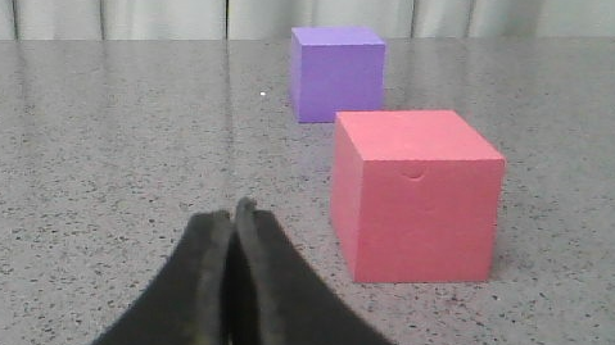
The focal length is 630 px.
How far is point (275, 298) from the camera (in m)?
0.085
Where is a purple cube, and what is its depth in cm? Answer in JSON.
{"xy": [337, 64], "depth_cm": 45.5}
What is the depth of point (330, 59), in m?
0.454
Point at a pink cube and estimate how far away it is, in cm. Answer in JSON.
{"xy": [416, 175], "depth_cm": 26.4}
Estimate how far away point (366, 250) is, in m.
0.277
